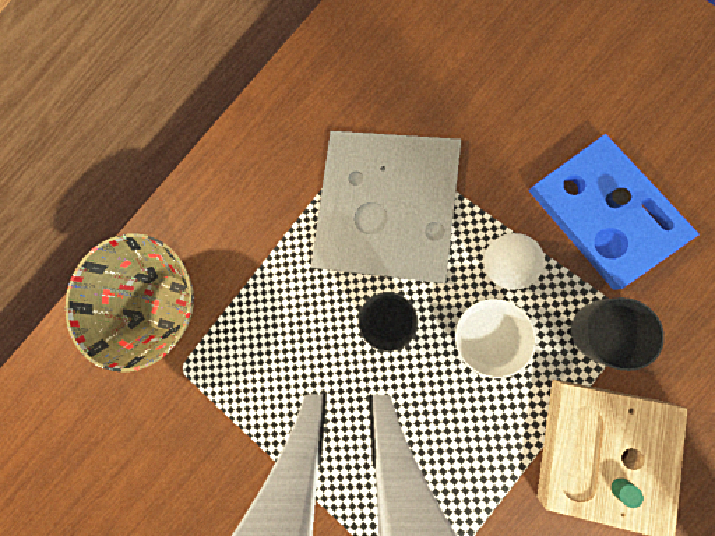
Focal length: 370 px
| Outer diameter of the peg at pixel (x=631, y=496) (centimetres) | 2.3 |
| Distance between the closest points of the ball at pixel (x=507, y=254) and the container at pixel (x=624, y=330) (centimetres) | 6.5 |
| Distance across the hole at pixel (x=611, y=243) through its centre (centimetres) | 3.8 |
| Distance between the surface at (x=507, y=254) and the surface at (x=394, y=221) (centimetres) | 14.9 |
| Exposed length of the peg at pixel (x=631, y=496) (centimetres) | 1.7 |
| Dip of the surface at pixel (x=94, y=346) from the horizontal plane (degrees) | 65 |
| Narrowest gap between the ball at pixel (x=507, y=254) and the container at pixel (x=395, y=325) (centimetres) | 9.8 |
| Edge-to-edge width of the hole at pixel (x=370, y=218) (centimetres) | 4.5 |
